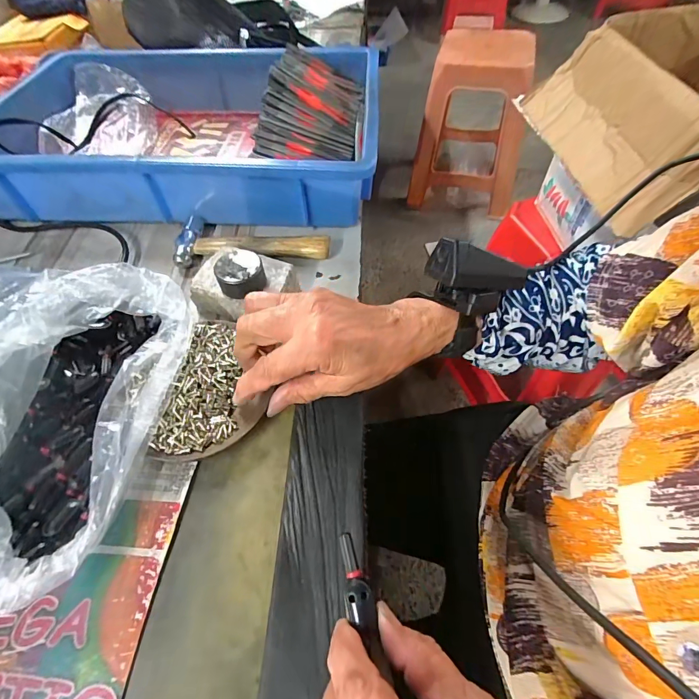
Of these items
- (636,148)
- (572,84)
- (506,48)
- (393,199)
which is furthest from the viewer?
(393,199)

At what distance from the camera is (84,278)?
28.0cm

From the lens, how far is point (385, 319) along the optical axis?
0.868ft

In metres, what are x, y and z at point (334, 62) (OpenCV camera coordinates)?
(-0.019, -0.376, 0.511)

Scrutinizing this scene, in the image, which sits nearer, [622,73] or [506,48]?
[622,73]

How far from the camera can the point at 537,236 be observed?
610mm

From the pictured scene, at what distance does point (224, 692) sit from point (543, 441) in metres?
0.31

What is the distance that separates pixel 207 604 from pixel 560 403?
0.38 meters

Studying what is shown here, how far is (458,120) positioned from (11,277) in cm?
212.1

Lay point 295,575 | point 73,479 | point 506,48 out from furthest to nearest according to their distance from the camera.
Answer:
point 506,48 > point 73,479 > point 295,575

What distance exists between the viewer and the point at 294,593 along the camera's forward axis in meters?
0.22

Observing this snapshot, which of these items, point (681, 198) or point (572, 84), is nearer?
point (681, 198)

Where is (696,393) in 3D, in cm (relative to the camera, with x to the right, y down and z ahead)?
(17.9, 2.3, 20.2)

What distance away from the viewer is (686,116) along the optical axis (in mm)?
339

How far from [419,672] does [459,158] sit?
6.223 ft

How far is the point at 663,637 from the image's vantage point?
187 millimetres

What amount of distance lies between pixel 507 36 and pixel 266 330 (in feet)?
5.05

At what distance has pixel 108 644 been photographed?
0.21 metres

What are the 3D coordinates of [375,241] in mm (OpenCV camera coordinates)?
(95, -393, 1423)

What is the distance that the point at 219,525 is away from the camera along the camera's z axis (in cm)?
24.7

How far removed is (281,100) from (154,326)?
0.28 metres

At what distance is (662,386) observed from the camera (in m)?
0.22

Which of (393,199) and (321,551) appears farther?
(393,199)
